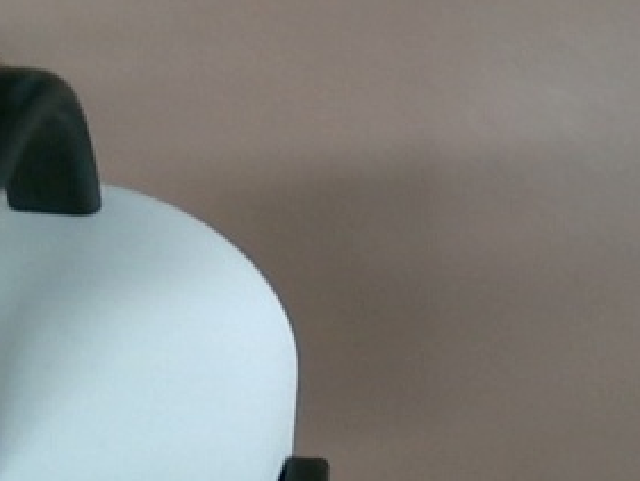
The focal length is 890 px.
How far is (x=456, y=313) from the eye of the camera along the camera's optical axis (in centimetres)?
49.2

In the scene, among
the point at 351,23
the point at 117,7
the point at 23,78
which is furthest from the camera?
the point at 351,23

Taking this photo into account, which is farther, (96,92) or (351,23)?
(351,23)

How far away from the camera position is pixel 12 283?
12.6cm

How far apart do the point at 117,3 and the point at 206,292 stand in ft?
1.065

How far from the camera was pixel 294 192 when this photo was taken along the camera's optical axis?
1.517 ft

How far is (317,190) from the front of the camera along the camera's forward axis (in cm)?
46.6

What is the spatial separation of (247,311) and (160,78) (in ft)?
1.024

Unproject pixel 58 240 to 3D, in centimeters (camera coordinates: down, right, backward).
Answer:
(0.0, -4.0, -13.5)

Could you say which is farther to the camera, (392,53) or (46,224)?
(392,53)

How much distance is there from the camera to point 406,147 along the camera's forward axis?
47.7 cm

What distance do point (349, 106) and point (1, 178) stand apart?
374mm

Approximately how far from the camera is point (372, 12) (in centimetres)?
46.7

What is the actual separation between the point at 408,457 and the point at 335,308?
0.093m

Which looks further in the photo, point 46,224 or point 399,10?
point 399,10

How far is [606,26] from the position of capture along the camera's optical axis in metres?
0.504

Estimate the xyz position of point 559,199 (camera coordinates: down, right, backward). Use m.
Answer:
(-0.024, 0.136, -0.504)

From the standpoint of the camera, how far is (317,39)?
460 millimetres

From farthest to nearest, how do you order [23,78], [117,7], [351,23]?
[351,23] > [117,7] > [23,78]

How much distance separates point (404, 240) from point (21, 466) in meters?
0.386

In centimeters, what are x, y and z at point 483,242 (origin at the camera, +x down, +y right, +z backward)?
(0.1, 9.1, -49.3)

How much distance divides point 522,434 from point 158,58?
0.290m

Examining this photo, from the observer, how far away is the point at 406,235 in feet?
1.577
